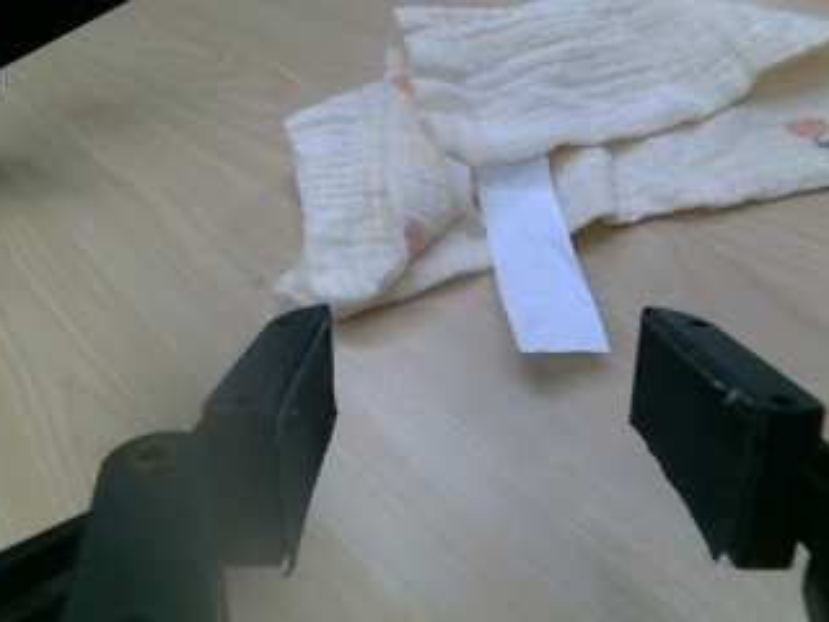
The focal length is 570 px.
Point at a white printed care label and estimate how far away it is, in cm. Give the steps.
Position in the image: (550, 309)
Edges: (497, 276), (573, 250)
Size in pixels = √((573 - 497)² + (276 - 250)²) = 80 px
Real size ≈ 2.8 cm
Distance from the camera = focal length · real size / size in pixels = 570 · 2.8 / 80 = 19.9 cm
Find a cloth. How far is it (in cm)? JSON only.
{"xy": [692, 102], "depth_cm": 23.9}
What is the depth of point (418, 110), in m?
0.23
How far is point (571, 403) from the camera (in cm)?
16.9
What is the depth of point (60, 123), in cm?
37.0
